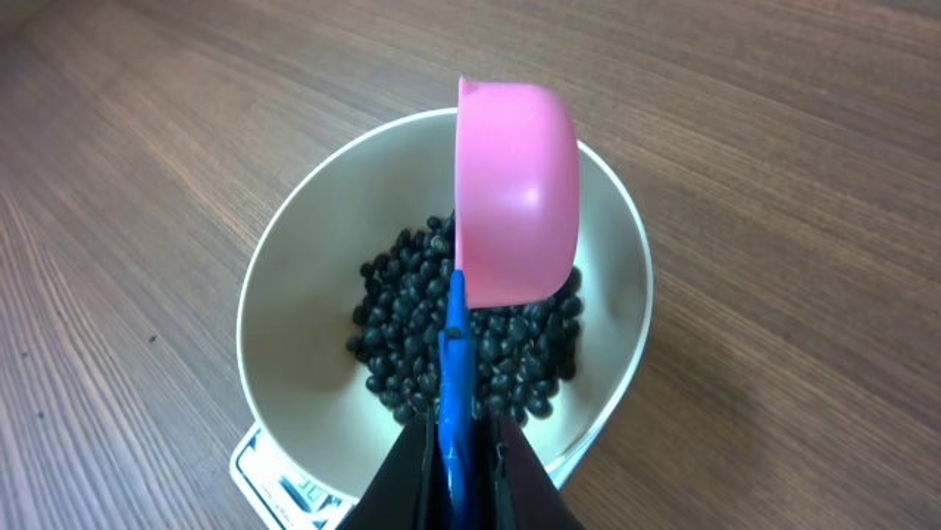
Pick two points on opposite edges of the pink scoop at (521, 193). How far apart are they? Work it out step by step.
Actual span ≈ 3.5 cm
Opposite edges: (456, 193), (578, 193)
Span in the image = 578 − 456 = 122 px
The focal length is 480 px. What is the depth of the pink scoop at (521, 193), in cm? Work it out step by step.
Depth = focal length × actual span / span in the image = 480 × 3.5 / 122 = 13.8 cm
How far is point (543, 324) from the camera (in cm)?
22.2
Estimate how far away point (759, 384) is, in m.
0.232
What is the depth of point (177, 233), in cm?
38.3
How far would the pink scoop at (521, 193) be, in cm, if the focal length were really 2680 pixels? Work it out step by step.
Depth = focal length × actual span / span in the image = 2680 × 3.5 / 122 = 76.9 cm
